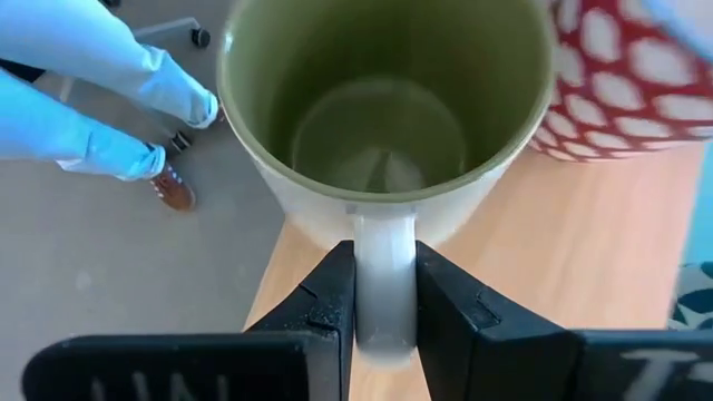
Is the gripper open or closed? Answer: Closed on the handle
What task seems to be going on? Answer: Grasping a mug by its handle
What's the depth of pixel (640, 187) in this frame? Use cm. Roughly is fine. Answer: ~18 centimetres.
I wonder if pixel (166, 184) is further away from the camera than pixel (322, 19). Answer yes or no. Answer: Yes.
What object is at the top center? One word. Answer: Mug
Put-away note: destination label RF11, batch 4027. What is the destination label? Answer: RF11
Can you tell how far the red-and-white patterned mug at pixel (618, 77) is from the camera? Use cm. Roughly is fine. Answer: ~11 centimetres.
